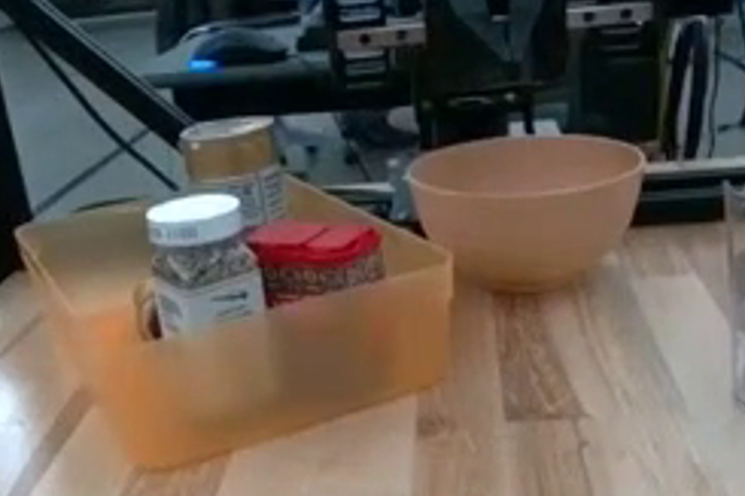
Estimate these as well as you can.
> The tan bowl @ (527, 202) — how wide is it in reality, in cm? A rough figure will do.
roughly 13 cm
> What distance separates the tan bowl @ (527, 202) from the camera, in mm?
roughly 567 mm
